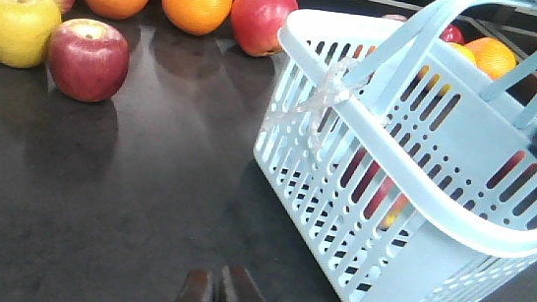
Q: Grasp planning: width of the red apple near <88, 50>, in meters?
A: 0.076 m.
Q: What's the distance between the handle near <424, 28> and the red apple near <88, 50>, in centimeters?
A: 30.0 cm.
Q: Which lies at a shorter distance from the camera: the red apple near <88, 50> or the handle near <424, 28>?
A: The handle.
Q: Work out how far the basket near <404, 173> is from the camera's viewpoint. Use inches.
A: 12.1 in.
